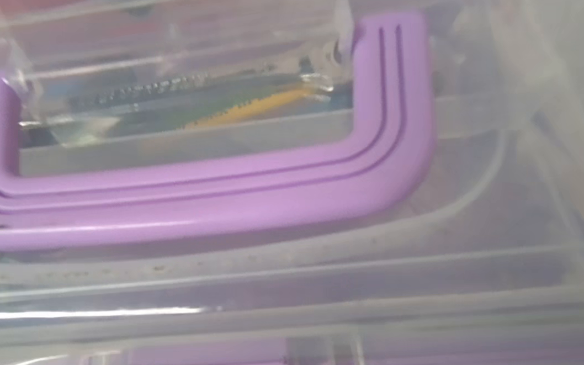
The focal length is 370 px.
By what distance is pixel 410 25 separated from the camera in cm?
11.1

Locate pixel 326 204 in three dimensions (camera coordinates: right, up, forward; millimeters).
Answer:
(8, -6, 96)

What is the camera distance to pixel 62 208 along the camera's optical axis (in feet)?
0.297

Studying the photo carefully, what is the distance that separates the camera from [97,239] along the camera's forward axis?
91mm

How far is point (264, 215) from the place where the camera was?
0.094 metres

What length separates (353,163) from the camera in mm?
99

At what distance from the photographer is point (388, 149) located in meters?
0.100

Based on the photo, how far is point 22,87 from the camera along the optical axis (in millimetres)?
106

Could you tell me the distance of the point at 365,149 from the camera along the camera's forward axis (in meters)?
0.101

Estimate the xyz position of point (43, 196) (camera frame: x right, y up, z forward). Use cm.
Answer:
(-6.7, -0.3, 9.1)

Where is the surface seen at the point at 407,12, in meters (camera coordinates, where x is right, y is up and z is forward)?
(0.030, 0.042, 0.112)

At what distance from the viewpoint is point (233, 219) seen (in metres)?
0.094
